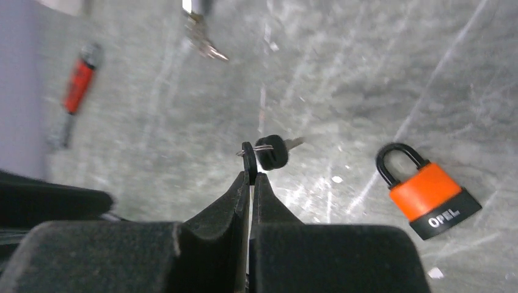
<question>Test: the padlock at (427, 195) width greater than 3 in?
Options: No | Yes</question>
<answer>No</answer>
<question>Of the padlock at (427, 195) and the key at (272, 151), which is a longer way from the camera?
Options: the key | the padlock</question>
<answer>the padlock</answer>
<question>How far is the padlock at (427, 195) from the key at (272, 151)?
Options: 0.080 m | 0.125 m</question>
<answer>0.125 m</answer>
